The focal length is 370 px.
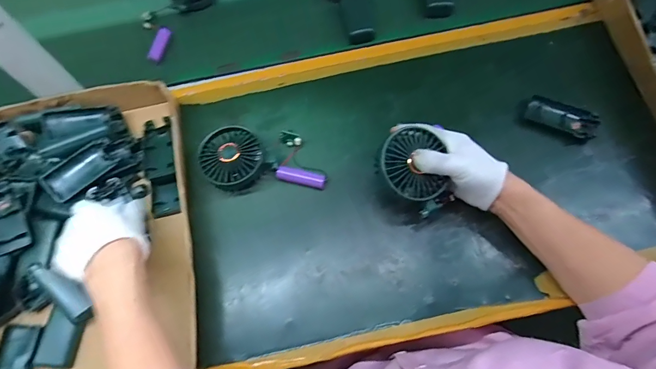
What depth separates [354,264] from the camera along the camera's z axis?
46.9cm

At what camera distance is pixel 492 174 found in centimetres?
41.5

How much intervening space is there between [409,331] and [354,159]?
239 mm

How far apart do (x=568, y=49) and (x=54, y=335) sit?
0.807m

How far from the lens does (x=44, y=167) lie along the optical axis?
1.686ft

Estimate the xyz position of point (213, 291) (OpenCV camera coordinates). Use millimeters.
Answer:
(-143, 134, 467)

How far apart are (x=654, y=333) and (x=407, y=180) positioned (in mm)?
268

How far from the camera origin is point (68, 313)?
443 millimetres

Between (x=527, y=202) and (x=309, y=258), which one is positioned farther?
(x=309, y=258)

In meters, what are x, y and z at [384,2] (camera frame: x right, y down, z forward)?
(0.101, -0.325, 0.663)

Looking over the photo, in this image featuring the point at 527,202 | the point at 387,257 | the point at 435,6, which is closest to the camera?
the point at 527,202

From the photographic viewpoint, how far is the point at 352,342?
17.20 inches

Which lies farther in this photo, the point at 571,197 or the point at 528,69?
the point at 528,69

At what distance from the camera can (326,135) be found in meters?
0.542

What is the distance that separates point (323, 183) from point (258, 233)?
10.9 centimetres

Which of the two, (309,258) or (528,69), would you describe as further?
(528,69)

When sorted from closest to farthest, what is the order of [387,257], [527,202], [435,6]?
[527,202], [387,257], [435,6]

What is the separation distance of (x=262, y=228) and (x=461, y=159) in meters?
0.266

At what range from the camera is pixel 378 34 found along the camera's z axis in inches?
27.21

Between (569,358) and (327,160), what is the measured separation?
0.350 m

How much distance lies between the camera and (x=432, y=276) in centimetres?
45.2

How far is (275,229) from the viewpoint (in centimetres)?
49.7

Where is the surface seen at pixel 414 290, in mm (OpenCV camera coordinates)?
(105, 128, 450)
